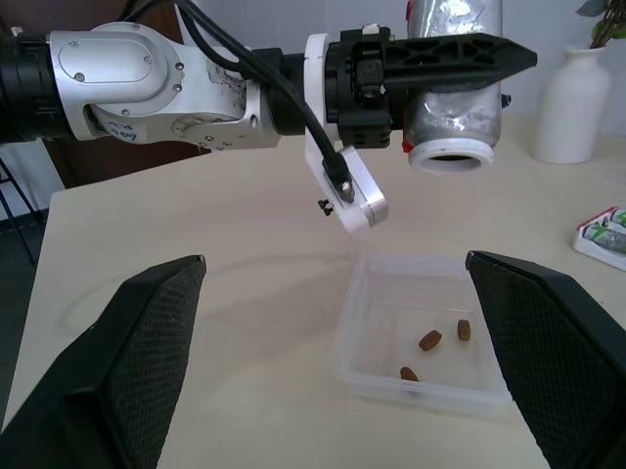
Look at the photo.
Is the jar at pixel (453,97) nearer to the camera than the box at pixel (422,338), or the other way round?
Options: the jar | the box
the jar
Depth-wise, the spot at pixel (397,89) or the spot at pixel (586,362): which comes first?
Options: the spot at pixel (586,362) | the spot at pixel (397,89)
the spot at pixel (586,362)
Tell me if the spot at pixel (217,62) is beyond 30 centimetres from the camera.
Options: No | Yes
No
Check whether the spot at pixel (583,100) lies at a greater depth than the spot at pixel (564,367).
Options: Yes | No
Yes
